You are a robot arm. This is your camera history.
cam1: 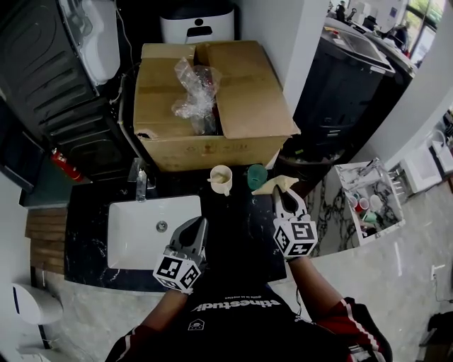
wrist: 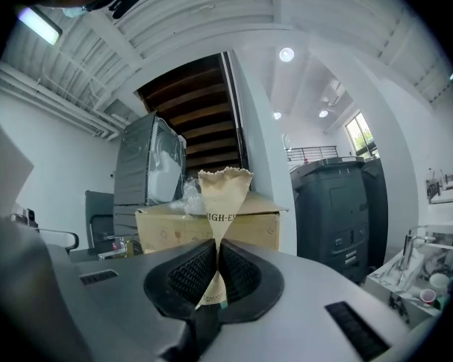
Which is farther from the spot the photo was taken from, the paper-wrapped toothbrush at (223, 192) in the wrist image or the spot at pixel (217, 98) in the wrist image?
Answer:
the spot at pixel (217, 98) in the wrist image
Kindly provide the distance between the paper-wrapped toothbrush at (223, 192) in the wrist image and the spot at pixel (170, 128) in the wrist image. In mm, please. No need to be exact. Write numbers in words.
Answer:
one thousand one hundred ninety-one millimetres
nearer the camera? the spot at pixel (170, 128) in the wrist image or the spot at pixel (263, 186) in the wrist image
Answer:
the spot at pixel (263, 186) in the wrist image
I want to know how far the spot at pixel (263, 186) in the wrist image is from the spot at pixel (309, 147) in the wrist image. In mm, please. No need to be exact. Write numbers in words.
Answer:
five thousand nine hundred eighteen millimetres
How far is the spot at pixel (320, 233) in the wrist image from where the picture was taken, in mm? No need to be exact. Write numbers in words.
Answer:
five hundred twelve millimetres
